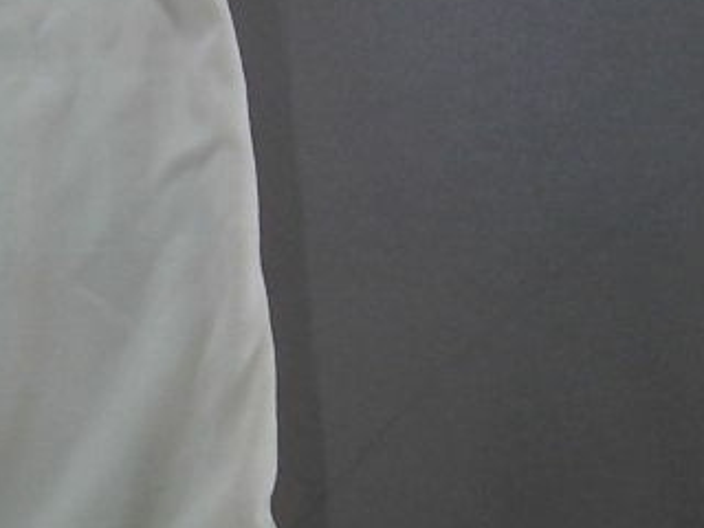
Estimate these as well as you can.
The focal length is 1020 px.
Of the spot at pixel [676, 480] and the spot at pixel [434, 18], the one farther from the camera is the spot at pixel [434, 18].
In this image, the depth of the spot at pixel [243, 229] is roughly 234 mm.
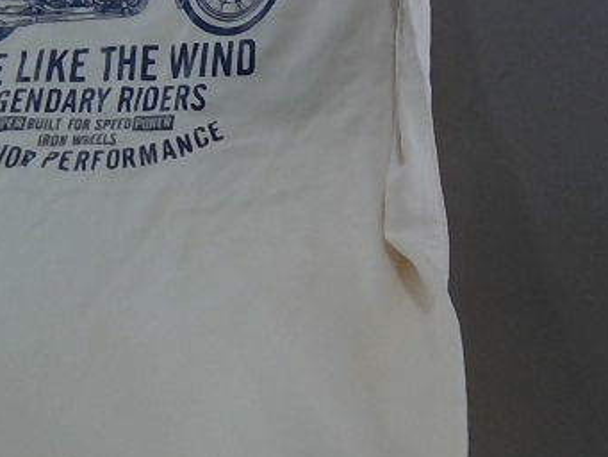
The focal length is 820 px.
Of the spot at pixel [88, 320] and the spot at pixel [603, 391], the one farther from the camera is the spot at pixel [88, 320].
In this image, the depth of the spot at pixel [576, 238] is roughly 311 mm.
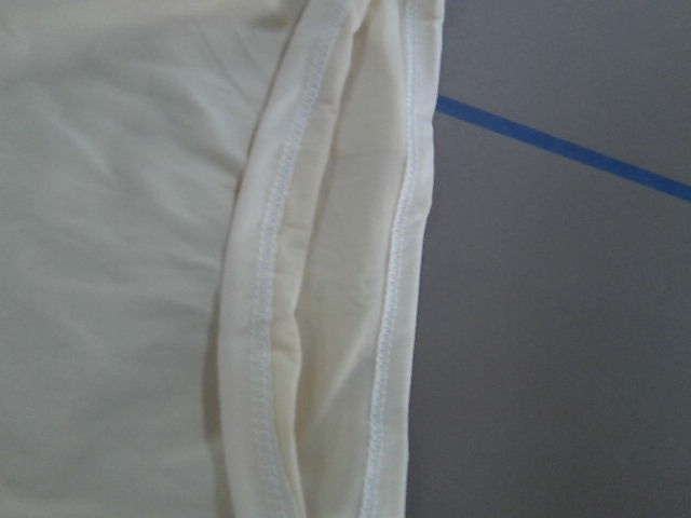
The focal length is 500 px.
Of the spot at pixel [400, 474] and the spot at pixel [504, 364], the one farther from the camera is the spot at pixel [504, 364].
In this image, the depth of the spot at pixel [533, 411] is roughly 234 mm.
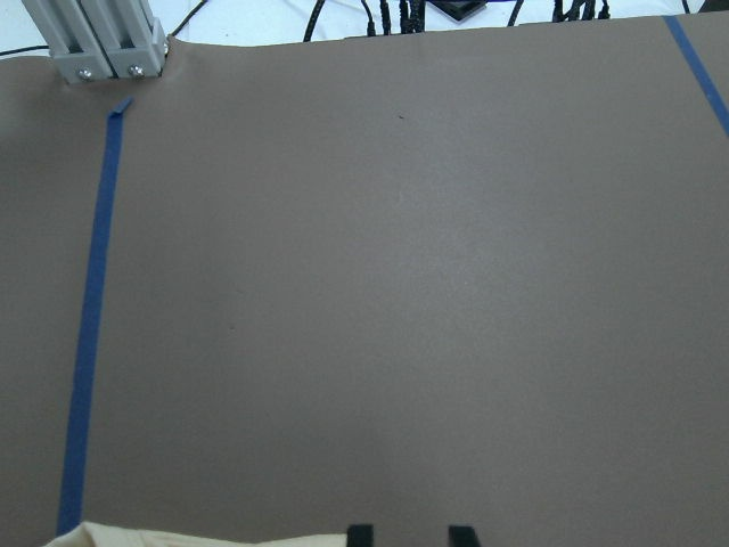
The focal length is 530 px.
Of the spot at pixel [309, 132] and the spot at pixel [494, 305], the one farther from the camera is the spot at pixel [309, 132].
In this image, the depth of the spot at pixel [600, 55] is roughly 378 mm.
